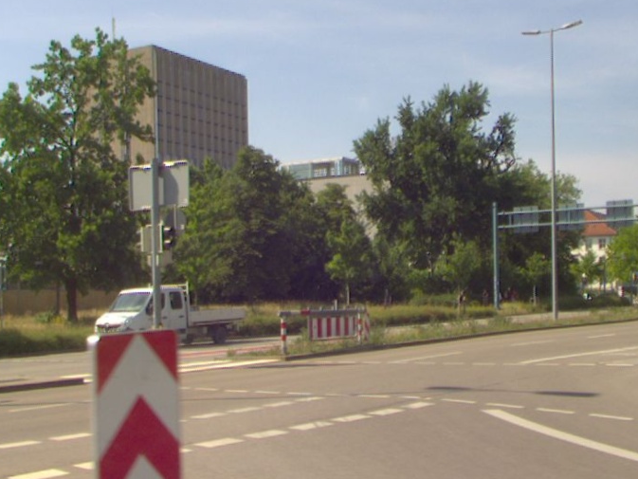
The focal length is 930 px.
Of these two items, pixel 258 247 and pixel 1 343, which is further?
pixel 258 247

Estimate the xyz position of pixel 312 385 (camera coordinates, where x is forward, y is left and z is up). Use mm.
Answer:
(15800, 120, -2397)

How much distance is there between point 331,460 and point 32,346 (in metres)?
26.3

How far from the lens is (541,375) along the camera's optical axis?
15.9m

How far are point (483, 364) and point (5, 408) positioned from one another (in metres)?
9.63

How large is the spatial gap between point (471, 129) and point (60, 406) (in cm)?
6878

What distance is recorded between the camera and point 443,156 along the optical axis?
7672 centimetres

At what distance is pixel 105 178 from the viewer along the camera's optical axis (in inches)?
1742

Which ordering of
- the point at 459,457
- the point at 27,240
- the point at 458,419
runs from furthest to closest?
1. the point at 27,240
2. the point at 458,419
3. the point at 459,457

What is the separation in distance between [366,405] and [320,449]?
3322mm

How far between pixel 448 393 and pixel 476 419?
262 cm

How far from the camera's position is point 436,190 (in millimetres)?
78356

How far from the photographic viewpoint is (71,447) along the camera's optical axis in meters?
9.30

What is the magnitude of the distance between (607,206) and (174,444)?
6421 centimetres

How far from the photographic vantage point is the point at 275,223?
202 feet

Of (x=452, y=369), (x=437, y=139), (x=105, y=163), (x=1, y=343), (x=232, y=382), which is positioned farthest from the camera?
(x=437, y=139)

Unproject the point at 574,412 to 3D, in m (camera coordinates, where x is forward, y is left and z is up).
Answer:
(11.64, -3.20, -2.09)

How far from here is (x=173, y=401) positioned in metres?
4.09

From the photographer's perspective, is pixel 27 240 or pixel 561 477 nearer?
pixel 561 477

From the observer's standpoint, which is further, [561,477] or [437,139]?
[437,139]

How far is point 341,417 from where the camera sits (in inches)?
438

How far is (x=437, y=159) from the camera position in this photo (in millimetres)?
76714

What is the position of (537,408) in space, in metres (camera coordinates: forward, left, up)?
(11.95, -2.81, -2.09)
